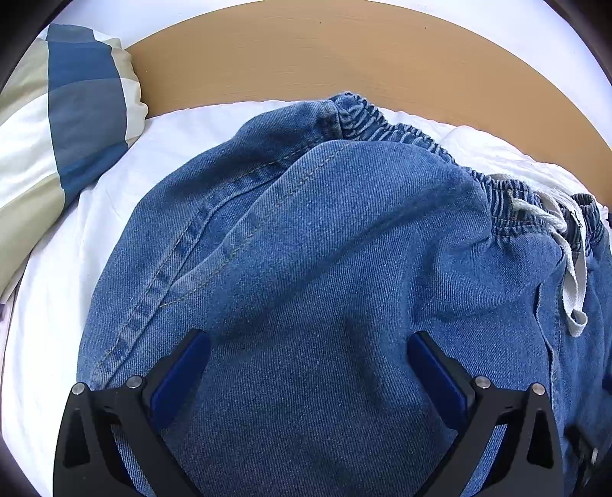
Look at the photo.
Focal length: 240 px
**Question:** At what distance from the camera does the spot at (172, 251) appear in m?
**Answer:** Depth: 0.121 metres.

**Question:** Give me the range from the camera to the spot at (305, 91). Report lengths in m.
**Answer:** Estimated at 0.363 metres.

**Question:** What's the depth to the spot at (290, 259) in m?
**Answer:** Somewhere near 0.105 metres.

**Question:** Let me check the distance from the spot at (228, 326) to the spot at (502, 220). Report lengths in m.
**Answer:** It comes to 0.194 metres.

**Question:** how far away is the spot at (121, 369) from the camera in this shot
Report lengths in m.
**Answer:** Its depth is about 0.085 metres.

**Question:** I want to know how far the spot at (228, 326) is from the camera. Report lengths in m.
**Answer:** Maybe 0.107 metres.

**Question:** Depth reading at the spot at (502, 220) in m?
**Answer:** 0.128 metres.

